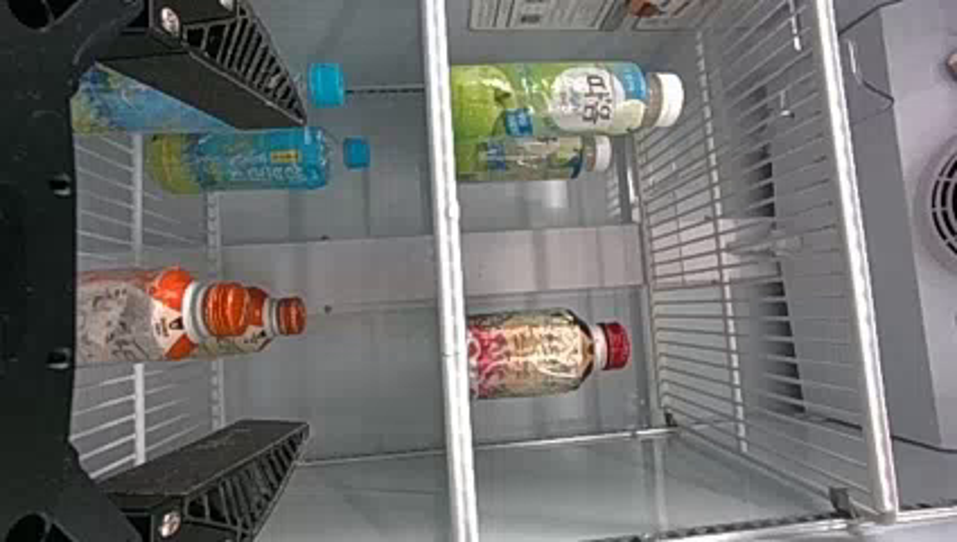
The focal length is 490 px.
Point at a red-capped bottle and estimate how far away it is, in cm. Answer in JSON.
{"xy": [531, 351], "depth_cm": 35.8}
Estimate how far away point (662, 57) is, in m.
0.577
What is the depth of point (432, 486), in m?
0.493
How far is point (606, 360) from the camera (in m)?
0.378
